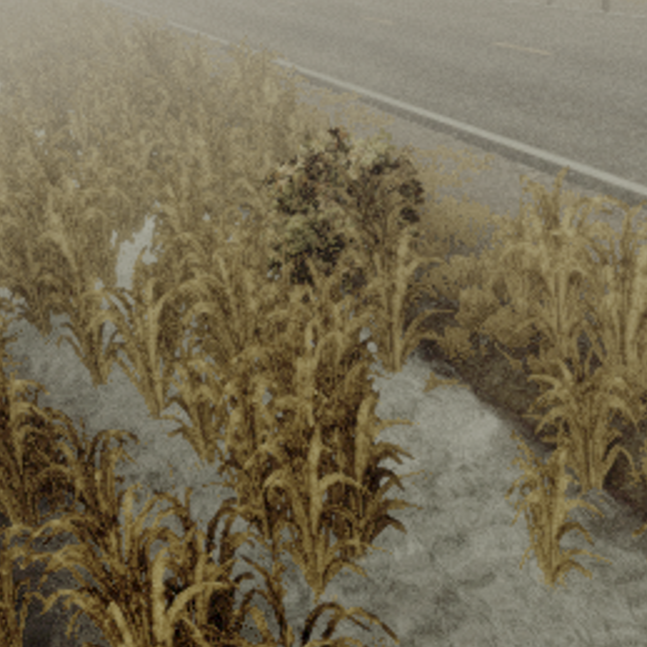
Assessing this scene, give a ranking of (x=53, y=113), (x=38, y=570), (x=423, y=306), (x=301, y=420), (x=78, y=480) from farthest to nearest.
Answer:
(x=53, y=113) > (x=423, y=306) > (x=38, y=570) > (x=78, y=480) > (x=301, y=420)

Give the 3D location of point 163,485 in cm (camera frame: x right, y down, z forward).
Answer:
(-152, 148, 755)

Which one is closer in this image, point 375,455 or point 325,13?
point 375,455

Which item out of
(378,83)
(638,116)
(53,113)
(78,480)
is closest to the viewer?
(78,480)

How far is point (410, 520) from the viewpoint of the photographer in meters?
7.07

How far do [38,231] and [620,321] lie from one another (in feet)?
22.0

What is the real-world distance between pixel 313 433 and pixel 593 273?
2.88m

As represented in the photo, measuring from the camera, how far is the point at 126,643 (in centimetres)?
463

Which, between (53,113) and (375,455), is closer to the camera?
(375,455)

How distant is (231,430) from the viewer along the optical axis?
598 centimetres

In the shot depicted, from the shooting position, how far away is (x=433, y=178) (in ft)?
36.8

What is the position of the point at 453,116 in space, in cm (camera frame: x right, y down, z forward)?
(225, -375, 1437)

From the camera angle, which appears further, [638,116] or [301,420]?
[638,116]

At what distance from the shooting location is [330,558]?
605 cm

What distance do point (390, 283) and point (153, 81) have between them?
861 centimetres

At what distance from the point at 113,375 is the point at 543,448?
4.62 meters

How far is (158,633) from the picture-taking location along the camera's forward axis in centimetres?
478

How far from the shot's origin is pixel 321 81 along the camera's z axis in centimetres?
1773

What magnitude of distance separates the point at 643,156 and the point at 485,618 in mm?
7857

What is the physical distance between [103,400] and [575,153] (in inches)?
307

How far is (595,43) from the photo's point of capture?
17.0m

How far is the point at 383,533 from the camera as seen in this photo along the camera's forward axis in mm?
6971

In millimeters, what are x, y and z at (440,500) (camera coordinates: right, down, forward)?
(936, 1448, 7242)
